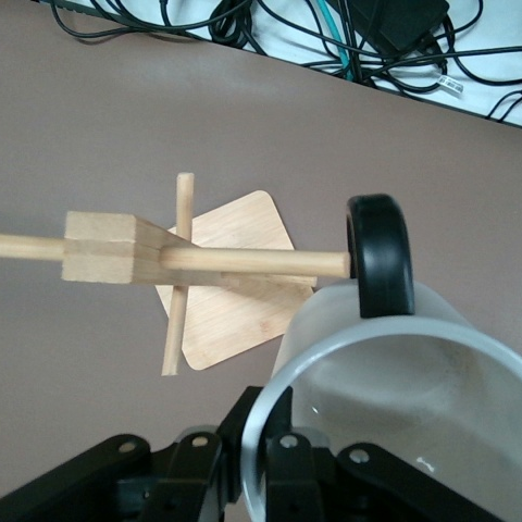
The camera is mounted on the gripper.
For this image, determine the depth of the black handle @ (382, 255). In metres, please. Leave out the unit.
0.128
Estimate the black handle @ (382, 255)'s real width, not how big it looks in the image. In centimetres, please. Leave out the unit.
1.8
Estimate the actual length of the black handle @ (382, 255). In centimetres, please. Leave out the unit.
4.0
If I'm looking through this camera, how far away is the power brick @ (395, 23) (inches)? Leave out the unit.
19.1
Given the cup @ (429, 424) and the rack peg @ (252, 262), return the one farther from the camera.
cup
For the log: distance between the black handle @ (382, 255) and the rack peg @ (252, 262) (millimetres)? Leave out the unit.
55
